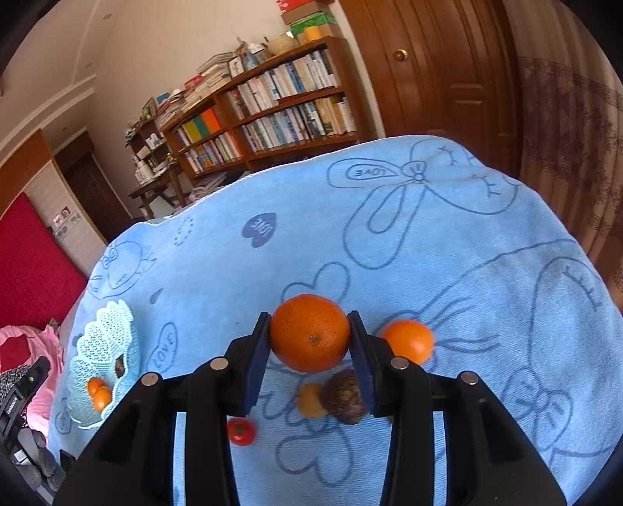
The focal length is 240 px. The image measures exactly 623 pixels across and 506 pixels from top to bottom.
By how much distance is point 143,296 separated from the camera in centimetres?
36.1

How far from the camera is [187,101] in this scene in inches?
50.31

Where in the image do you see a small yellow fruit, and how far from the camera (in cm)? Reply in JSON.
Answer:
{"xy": [309, 401], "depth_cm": 15.0}

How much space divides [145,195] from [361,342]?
11.130 feet

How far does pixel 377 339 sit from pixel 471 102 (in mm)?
1330

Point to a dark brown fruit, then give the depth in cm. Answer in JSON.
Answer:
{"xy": [345, 394], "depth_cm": 13.8}

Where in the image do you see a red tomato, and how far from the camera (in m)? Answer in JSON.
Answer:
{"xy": [241, 430], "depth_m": 0.145}

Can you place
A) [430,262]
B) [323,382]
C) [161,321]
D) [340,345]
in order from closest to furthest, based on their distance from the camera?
[340,345] → [323,382] → [430,262] → [161,321]

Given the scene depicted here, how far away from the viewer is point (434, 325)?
0.18 meters

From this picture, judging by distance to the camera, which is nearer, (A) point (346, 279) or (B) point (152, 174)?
(A) point (346, 279)

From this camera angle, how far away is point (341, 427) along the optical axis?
0.475 ft

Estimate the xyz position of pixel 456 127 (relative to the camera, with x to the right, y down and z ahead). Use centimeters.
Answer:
(77.1, -67.6, 94.2)

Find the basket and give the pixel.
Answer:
(104,343)

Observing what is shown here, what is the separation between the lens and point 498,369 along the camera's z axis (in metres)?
0.12

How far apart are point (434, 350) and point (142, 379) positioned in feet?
0.62

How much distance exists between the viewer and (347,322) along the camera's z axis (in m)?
0.11

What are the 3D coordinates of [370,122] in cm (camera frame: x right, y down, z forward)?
(32.7, -72.1, 112.0)

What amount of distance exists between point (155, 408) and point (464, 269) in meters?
0.24

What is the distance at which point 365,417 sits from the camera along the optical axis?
14.5 cm

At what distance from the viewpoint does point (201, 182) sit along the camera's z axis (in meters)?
1.93

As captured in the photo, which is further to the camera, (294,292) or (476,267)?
(294,292)
